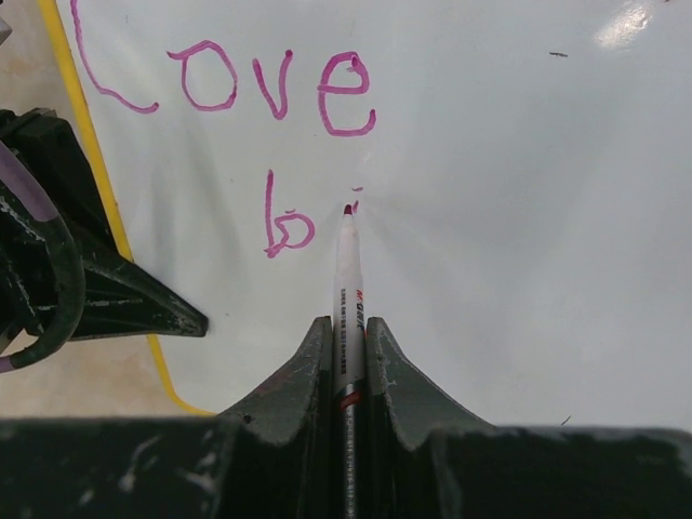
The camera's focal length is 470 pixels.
distance from camera to point <680, 400>? Tell me briefly. Answer: Roughly 24.5 cm.
Report the point-to-point distance between point <438, 382> and point <402, 217>. Tell me briefly. Answer: ~11.0 cm
Need to know if point <332, 160> is further from the camera than point <173, 341>. Return a boolean. Answer: false
how about point <402, 217>, is it farther than 31 cm from the camera
Return a boolean. Answer: false
Ranking point <438, 382> and point <224, 476> by distance from the camera, which comes out farther? Tell me briefly. Answer: Point <438, 382>, I'd say.
I'm wondering how far point <224, 476> is from point <151, 36>. Tell me briefly. Answer: Best guess: 17.9 cm.
Tell me the distance between point <173, 341> and point <332, 160>. Tell me briefly. Answer: I get 15.5 cm.
Work out how far point <151, 36> is from the camera's viewpoint. Tell me briefly. Answer: Somewhere near 17.0 cm.
